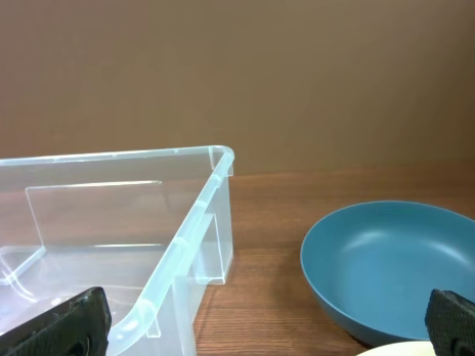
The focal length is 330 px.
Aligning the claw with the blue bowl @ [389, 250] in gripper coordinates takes 13.2 cm right and 16.4 cm down.
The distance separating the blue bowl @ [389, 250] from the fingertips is 33.0 cm.
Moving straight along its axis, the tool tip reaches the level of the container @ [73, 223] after 30.6 cm.
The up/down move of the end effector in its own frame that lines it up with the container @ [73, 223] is 16.2 cm down.
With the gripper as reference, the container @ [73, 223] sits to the left.
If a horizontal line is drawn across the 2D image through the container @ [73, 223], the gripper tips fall below it.
